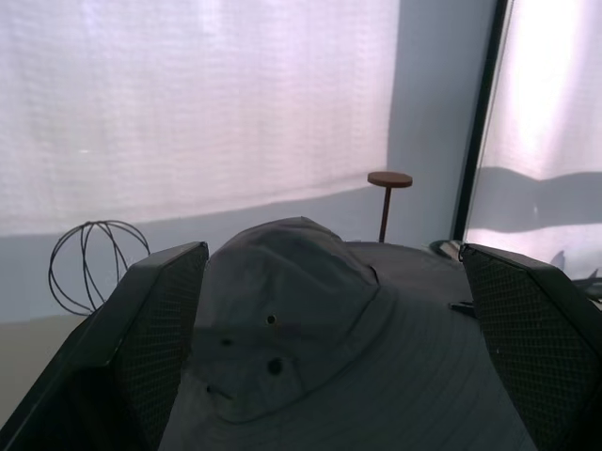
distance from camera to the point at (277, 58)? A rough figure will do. The point at (277, 58) appears at a camera distance of 87 cm.
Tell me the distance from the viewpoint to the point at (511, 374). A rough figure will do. Along the camera's viewing axis, the point at (511, 374) is 8 cm out.
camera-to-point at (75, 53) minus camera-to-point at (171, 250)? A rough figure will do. The depth of the point at (75, 53) minus the depth of the point at (171, 250) comes out to 63 cm.
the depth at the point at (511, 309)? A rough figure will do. The picture puts the point at (511, 309) at a depth of 8 cm.
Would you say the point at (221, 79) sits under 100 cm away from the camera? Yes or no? Yes
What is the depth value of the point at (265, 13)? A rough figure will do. From where the picture was taken, the point at (265, 13) is about 82 cm away.
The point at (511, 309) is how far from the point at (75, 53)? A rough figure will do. As the crow flies, the point at (75, 53) to the point at (511, 309) is 89 cm.
